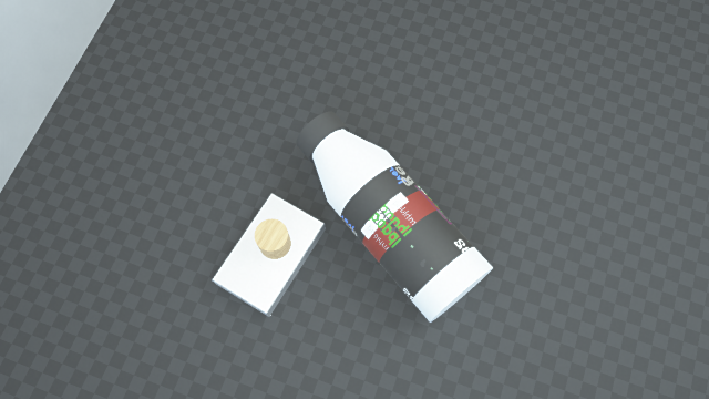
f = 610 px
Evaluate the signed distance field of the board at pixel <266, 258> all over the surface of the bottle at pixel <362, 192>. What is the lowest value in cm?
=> 1.0
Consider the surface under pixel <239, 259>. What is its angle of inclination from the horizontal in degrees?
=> 0
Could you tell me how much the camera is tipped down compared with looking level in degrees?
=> 70
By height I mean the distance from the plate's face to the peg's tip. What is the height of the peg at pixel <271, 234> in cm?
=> 1.8
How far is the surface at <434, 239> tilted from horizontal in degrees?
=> 8
